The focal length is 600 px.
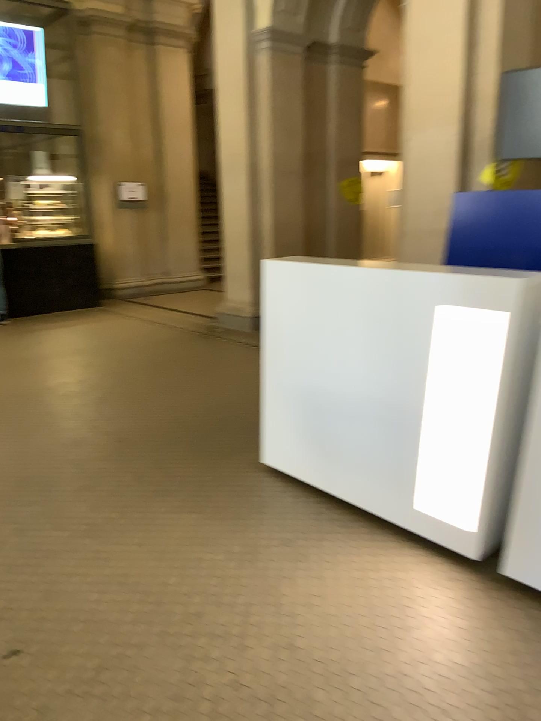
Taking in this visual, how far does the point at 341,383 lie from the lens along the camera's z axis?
2.72 m

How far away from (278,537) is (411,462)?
666mm

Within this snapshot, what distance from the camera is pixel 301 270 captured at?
2752 mm

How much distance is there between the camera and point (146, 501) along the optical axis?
2.98 metres

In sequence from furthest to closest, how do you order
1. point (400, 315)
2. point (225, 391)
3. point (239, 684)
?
point (225, 391)
point (400, 315)
point (239, 684)

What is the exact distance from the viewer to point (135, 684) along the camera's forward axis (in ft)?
6.05

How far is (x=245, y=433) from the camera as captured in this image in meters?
3.84

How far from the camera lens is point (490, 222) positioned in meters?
3.71

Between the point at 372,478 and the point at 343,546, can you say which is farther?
the point at 372,478

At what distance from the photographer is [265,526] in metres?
2.73

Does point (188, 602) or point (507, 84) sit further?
point (507, 84)

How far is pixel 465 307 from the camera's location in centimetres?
216

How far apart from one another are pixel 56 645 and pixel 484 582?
1573 millimetres

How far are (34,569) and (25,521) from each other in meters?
0.43

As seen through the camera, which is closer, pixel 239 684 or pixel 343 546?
pixel 239 684

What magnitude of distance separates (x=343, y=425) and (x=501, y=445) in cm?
76

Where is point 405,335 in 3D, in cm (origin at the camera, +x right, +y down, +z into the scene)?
(53, -9, 239)

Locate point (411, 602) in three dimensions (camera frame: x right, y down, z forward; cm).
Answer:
(51, 89, 219)

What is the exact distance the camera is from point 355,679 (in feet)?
6.08

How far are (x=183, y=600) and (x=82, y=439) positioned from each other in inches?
72.0

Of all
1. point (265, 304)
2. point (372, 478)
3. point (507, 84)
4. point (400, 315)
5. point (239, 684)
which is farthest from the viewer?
point (507, 84)

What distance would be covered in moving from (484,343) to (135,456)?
2.17 m

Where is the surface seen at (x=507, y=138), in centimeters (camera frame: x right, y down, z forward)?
(150, -140, 381)
